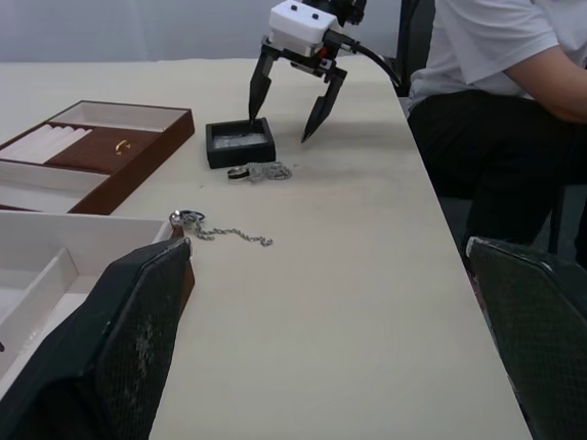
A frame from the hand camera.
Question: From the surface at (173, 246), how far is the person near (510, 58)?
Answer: 77.4 cm.

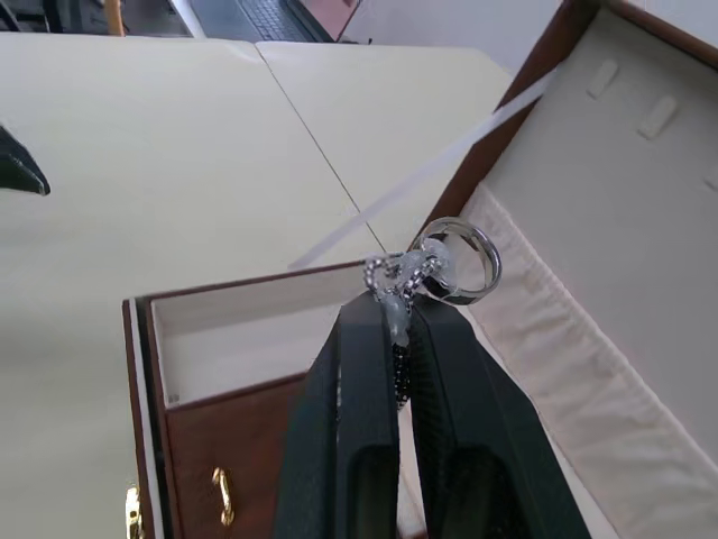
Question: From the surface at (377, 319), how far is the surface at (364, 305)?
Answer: 0.8 cm.

